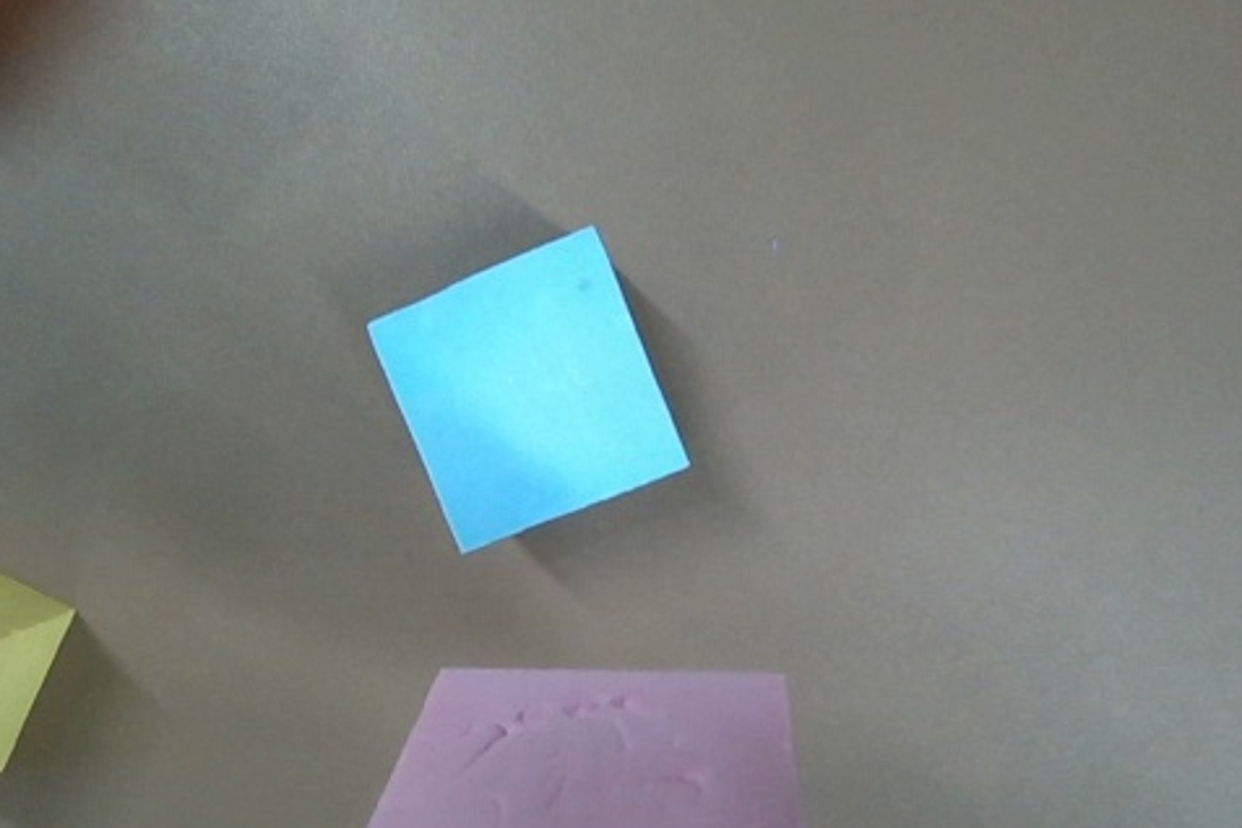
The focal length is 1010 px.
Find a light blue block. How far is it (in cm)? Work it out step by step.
Pixel: (522, 376)
Edges: (479, 273), (574, 510)
Apparent size = sqrt((574 - 479)**2 + (510 - 273)**2) = 255 px
Actual size ~ 6.0 cm
Distance = focal length * actual size / apparent size = 1010 * 6.0 / 255 = 23.8 cm
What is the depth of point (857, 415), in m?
0.300
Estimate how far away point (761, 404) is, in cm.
29.9
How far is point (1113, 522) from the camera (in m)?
0.305
